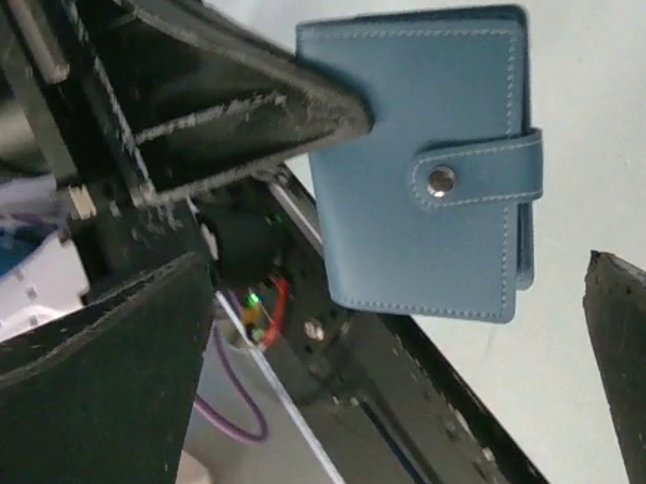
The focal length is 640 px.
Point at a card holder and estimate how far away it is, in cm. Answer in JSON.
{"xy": [418, 133], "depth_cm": 22.0}
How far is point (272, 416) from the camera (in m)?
0.518
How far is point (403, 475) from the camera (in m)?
0.433
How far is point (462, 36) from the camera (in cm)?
20.7
